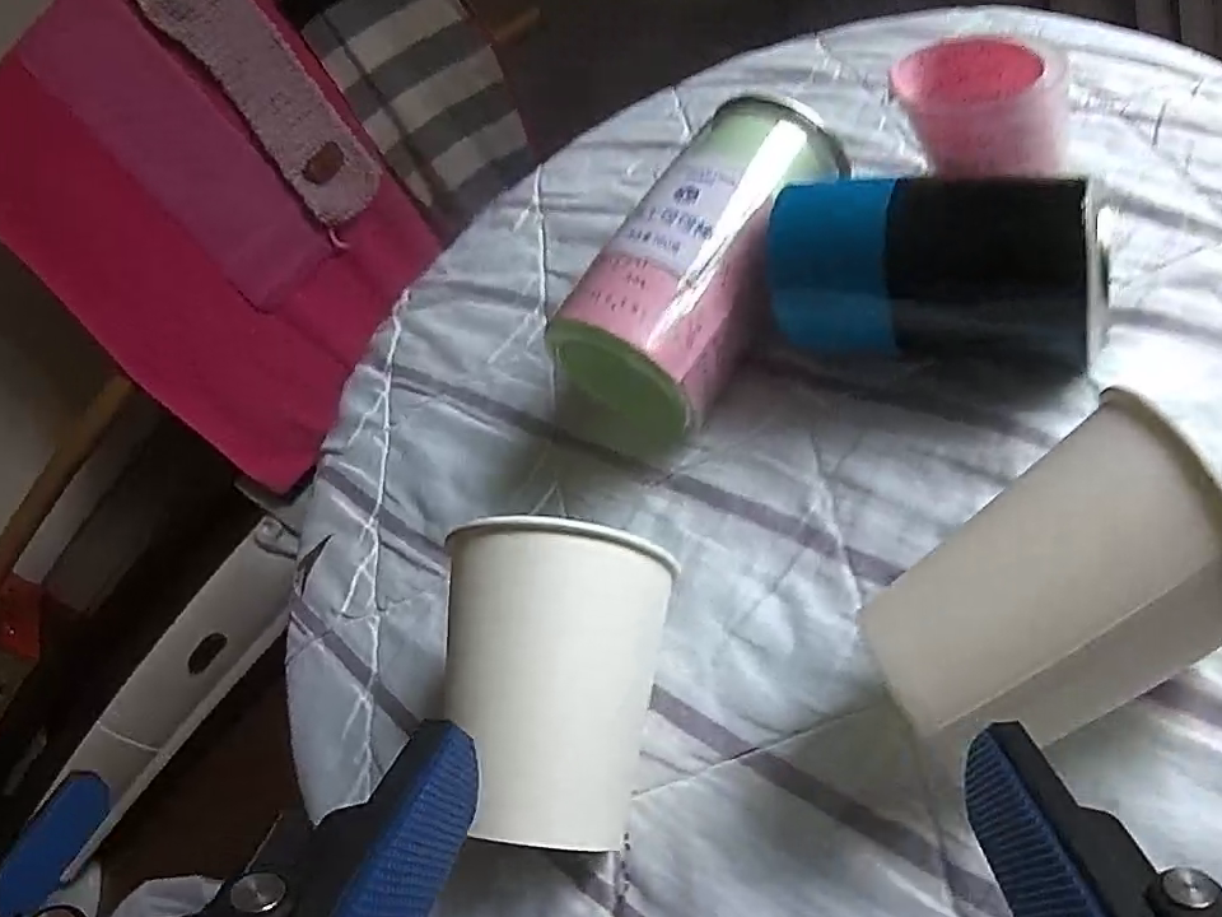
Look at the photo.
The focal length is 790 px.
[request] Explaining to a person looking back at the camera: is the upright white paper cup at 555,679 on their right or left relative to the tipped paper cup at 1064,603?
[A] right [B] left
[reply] [A]
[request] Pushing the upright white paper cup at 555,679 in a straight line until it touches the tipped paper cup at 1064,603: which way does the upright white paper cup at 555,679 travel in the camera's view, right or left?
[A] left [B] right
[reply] [B]
